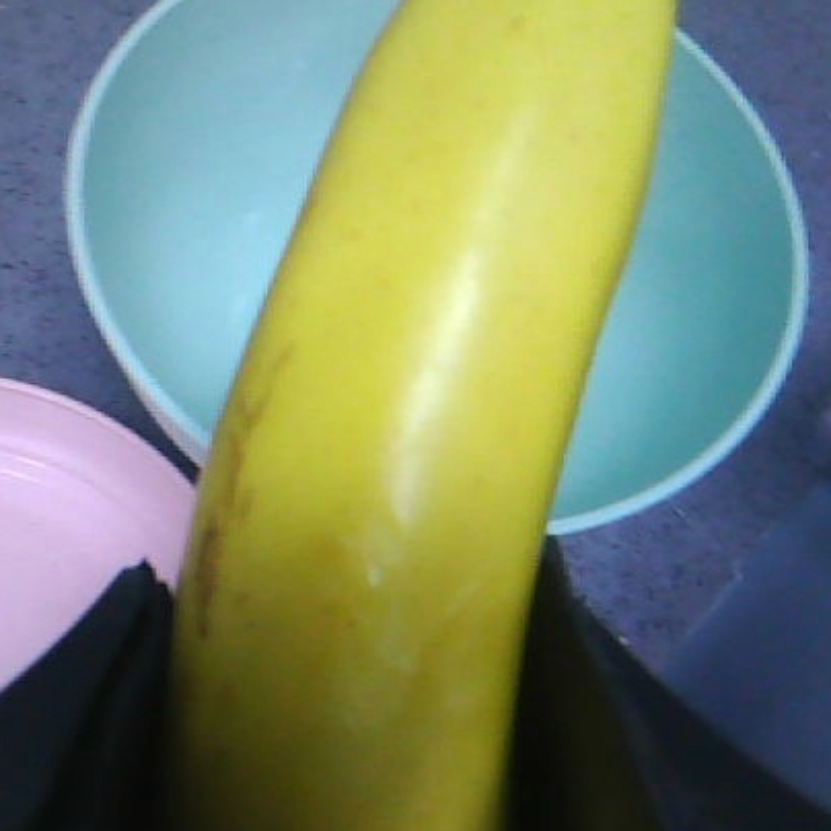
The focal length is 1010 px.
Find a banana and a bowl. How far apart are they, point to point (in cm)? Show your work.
Banana: pixel (383, 470), depth ≈ 9.9 cm
Bowl: pixel (214, 101), depth ≈ 31.4 cm
Difference in the image plane ≈ 11.5 cm
Depth difference = 31.4 − 9.9 = 21.5 cm
Distance = √(difference in the image plane² + depth difference²) = √(11.5² + 21.5²) = 24.4 cm
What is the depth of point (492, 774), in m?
0.10
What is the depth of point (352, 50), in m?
0.34
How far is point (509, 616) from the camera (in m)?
0.11
